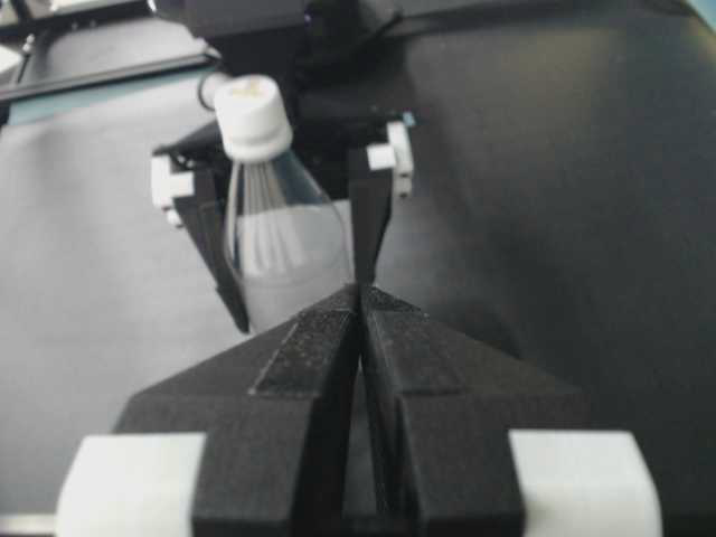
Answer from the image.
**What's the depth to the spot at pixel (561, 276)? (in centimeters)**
45.4 cm

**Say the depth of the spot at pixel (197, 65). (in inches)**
26.7 in

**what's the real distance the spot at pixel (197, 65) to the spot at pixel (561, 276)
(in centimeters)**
40.7 cm

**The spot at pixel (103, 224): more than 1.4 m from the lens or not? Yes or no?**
No

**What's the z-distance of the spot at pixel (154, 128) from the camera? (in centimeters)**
63.1 cm

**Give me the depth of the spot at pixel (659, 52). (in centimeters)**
60.3 cm

